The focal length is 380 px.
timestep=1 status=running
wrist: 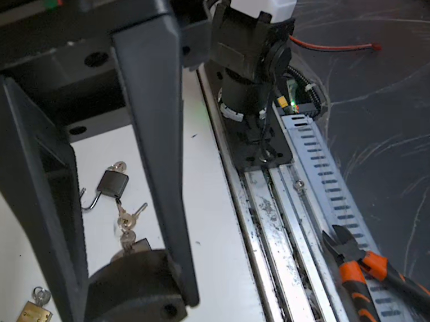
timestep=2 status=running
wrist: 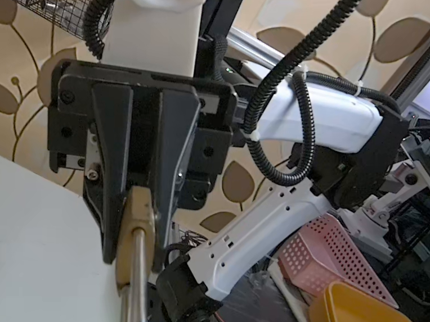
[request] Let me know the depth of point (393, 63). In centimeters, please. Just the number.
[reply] 78.2
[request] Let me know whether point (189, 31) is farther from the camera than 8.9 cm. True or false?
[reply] true
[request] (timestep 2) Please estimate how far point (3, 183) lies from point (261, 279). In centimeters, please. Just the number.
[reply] 60.2
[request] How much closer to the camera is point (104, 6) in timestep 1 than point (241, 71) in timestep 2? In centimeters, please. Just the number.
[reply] 25.0
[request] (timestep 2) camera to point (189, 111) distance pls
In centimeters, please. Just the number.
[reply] 17.8
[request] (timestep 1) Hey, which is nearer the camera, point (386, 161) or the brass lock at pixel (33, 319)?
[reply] brass lock at pixel (33, 319)
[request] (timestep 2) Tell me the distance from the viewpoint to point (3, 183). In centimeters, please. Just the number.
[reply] 64.4
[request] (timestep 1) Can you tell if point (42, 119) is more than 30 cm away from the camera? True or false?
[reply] false
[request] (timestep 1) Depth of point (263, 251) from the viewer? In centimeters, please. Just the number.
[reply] 43.0
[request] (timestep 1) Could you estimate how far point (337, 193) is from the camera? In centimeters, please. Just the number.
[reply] 47.5
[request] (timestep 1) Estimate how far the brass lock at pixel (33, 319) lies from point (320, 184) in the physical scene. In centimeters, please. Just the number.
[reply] 34.7
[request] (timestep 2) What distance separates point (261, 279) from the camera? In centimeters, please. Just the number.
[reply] 91.7
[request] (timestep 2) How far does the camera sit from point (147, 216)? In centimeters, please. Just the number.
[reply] 13.0
